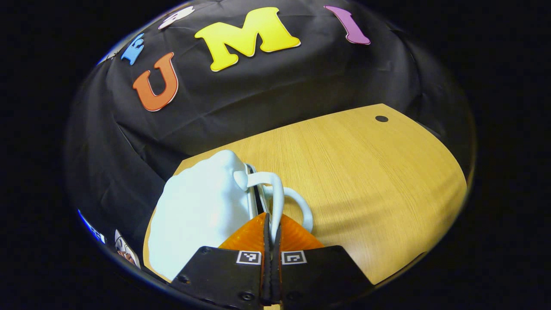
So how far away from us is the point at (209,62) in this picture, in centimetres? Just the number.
35.0

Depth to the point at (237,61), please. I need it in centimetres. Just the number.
36.3

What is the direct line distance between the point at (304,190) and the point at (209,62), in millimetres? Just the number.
578

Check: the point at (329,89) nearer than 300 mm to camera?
No.

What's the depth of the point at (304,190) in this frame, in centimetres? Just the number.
28.9

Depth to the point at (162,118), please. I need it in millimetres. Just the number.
463

